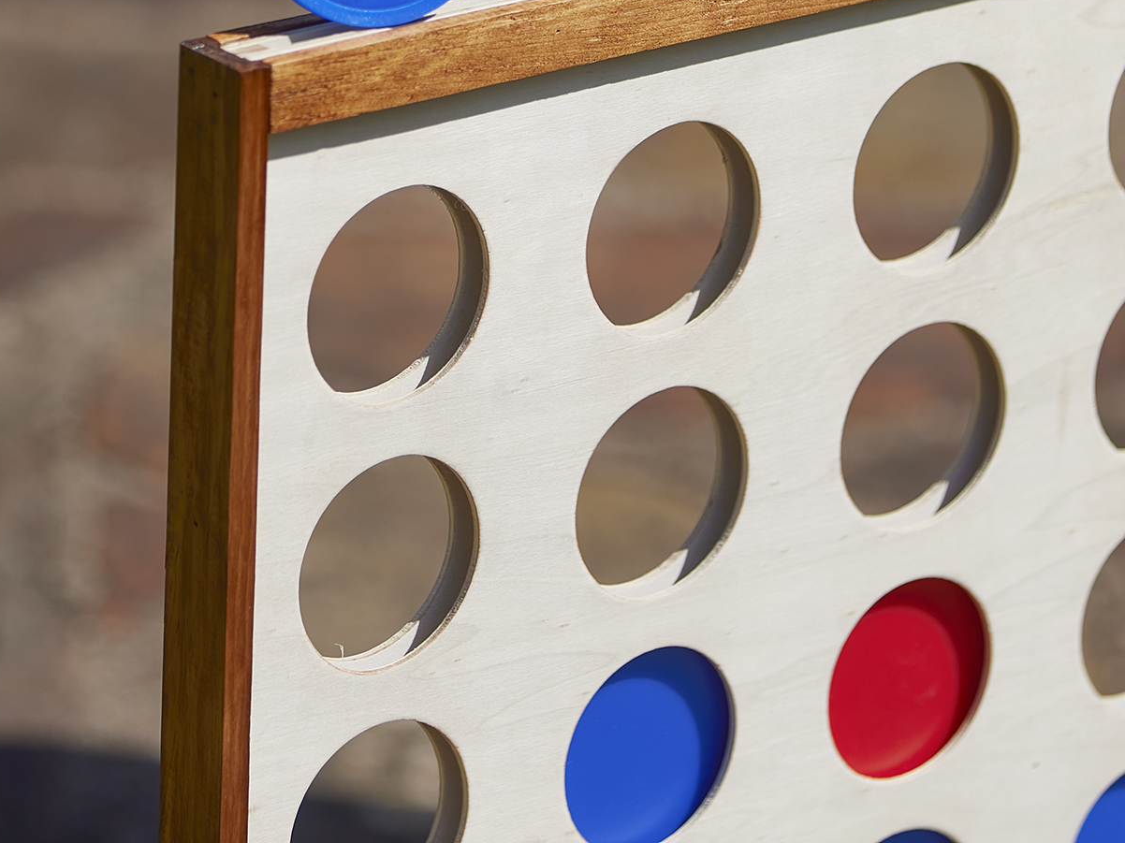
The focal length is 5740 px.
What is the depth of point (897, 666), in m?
1.861
